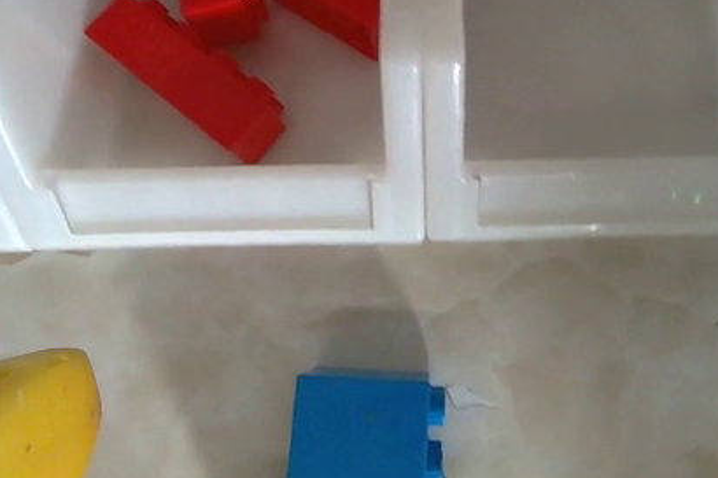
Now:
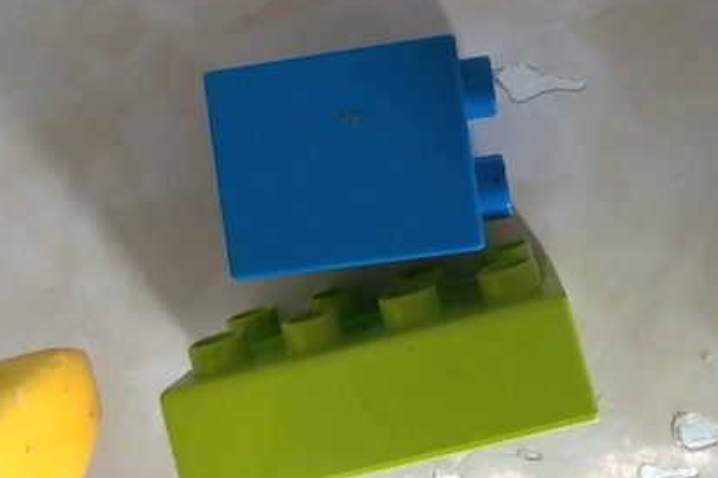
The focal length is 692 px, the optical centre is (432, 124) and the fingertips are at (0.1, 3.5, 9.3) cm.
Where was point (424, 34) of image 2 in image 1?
[413, 367]
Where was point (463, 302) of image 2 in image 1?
out of view
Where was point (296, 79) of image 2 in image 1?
[345, 388]
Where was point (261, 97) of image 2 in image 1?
[325, 394]
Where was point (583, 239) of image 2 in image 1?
out of view
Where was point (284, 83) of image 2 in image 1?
[339, 389]
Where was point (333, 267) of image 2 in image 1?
out of view
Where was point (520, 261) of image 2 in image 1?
out of view
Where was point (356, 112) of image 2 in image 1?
[372, 414]
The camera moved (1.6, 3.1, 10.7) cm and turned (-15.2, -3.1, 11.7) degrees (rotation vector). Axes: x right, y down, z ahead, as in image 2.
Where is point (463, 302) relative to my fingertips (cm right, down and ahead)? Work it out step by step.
In image 1: out of view, so can't triangulate
Depth by eye ≈ 10.8 cm
Right of the camera = (x - centre x) · depth / focal length = (463 - 432) · 10.8 / 692 = 0.5 cm
Down from the camera = (y - centre y) · depth / focal length = (302 - 124) · 10.8 / 692 = 2.8 cm
Offset = (right, down, depth) - fingertips = (0.5, 2.8, 10.8) - (0.1, 3.5, 9.3) = (0.4, -0.7, 1.5) cm
If I closed now, would that point be between the fingertips? no
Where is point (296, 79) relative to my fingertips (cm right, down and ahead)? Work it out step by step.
In image 1: (345, 388)
Lens distortion: small
Corrected for the turn = (345, 388) rotated by (15.2, 3.1, -11.7) degrees = (421, 201)
Shift in x = 421 - 296 = 125 px
Pixels from centre = 421 - 432 = -11 px
Depth = (focal length · move right - pixels from centre · move ahead) / shift = (692 · 1.6 - (-11) · 10.7) / 125 = (1107.2 - (-117.7)) / 125 = 1224.9 / 125 = 9.8 cm
Right of the camera = (x - centre x) · depth / focal length = (296 - 432) · 9.8 / 692 = -1.9 cm
Down from the camera = (y - centre y) · depth / focal length = (79 - 124) · 9.8 / 692 = -0.6 cm
Offset = (right, down, depth) - fingertips = (-1.9, -0.6, 9.8) - (0.1, 3.5, 9.3) = (-2.0, -4.1, 0.5) cm
If I closed now, would that point be between the fingertips? no
